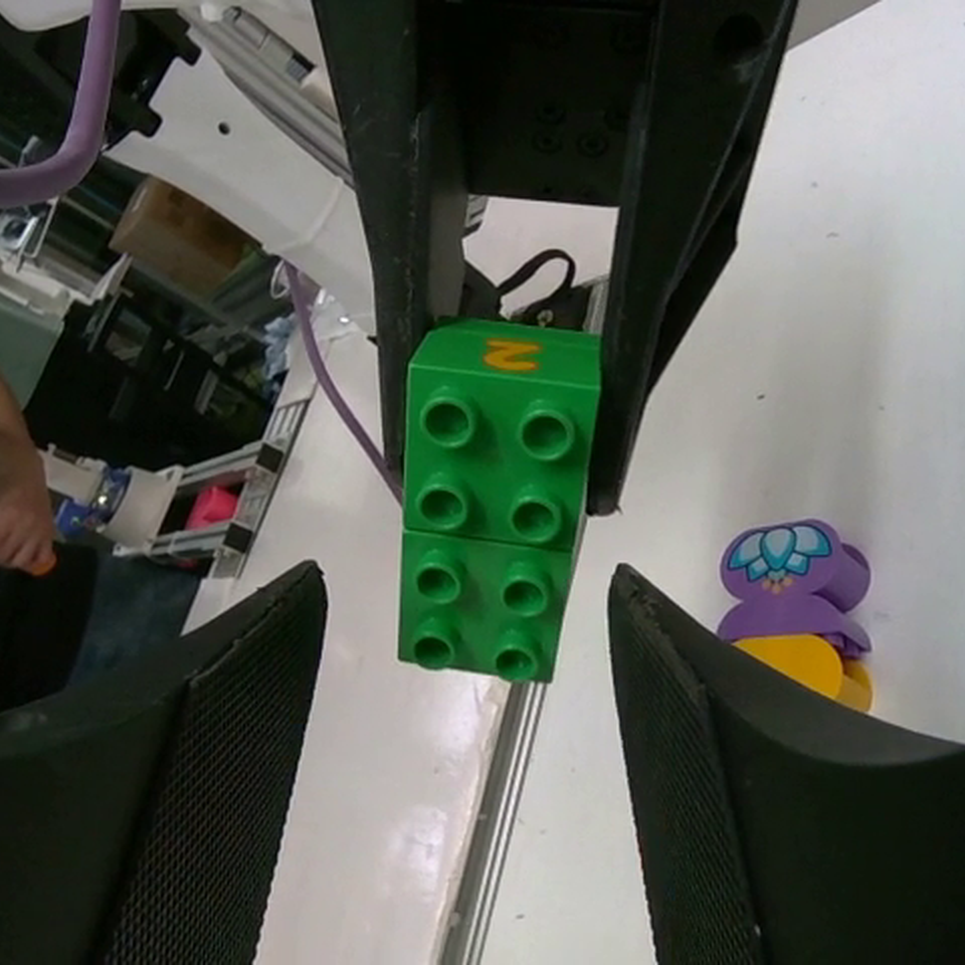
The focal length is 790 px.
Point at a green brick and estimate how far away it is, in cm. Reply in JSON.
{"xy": [483, 604], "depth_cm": 14.6}
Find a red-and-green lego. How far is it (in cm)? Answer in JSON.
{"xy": [505, 393], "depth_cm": 12.8}
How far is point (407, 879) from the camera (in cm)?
50.8
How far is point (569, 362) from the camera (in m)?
0.136
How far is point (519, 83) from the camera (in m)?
0.160
